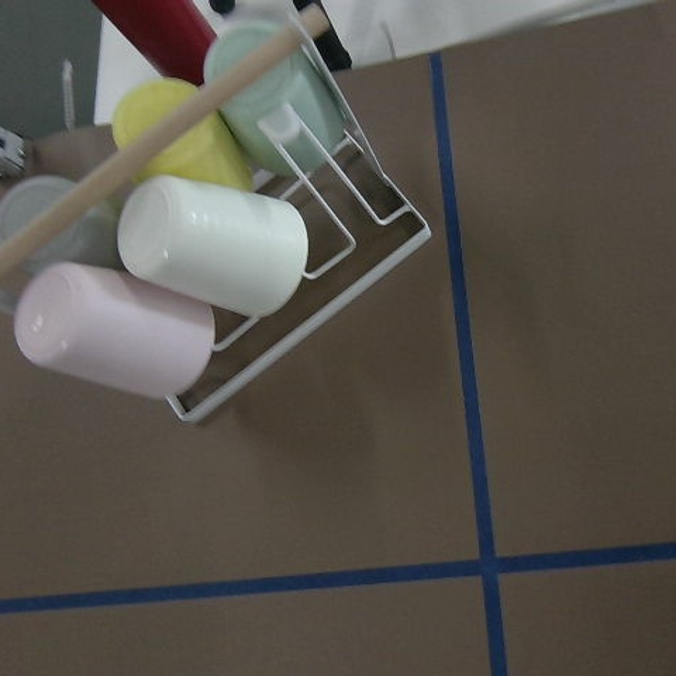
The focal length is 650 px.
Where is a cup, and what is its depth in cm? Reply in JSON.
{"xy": [104, 327], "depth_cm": 30.0}
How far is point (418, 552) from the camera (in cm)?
39.5
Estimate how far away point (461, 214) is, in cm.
42.7
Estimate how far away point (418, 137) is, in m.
0.439
